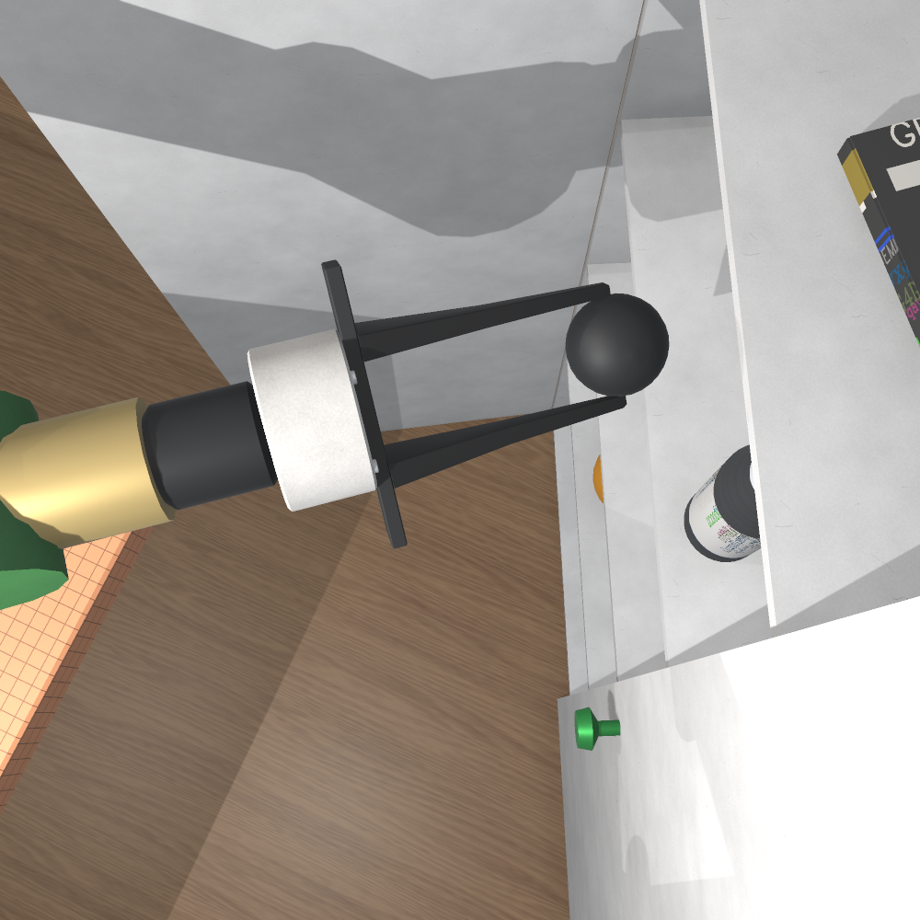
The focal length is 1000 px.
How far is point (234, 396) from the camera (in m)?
0.36
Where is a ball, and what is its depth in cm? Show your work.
Pixel: (617, 345)
Endpoints: (568, 362), (666, 328)
Size in pixels = sqrt((666 - 568)^2 + (362 - 328)^2) = 104 px
True size: about 3.9 cm
Distance = focal length * true size / size in pixels = 1000 * 3.9 / 104 = 37.5 cm
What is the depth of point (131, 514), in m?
0.35
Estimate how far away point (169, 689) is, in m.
1.18
